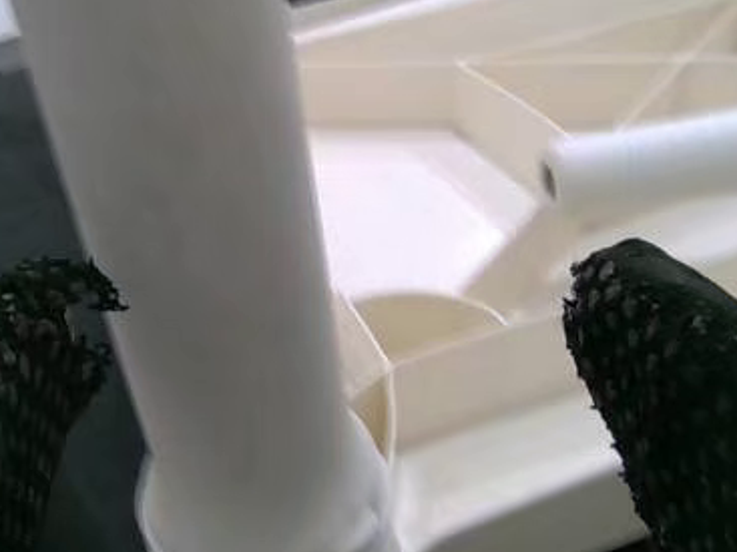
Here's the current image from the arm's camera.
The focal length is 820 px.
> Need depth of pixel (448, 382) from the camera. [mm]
195 mm
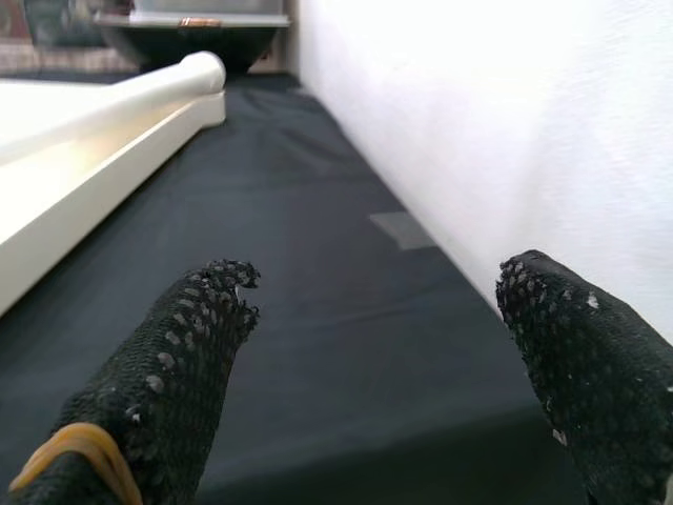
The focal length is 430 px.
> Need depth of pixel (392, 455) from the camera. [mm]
186 mm
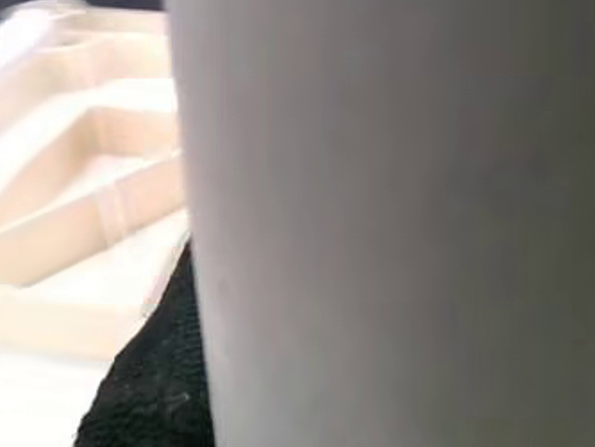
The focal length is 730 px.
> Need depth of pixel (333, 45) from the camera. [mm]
49 mm
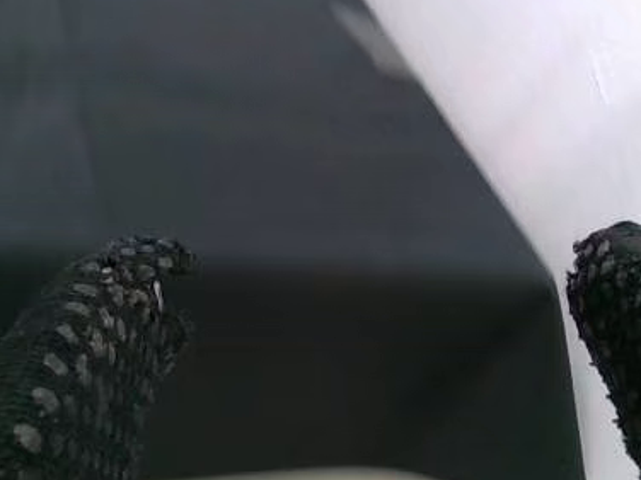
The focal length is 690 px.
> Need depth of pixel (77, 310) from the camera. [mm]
74 mm
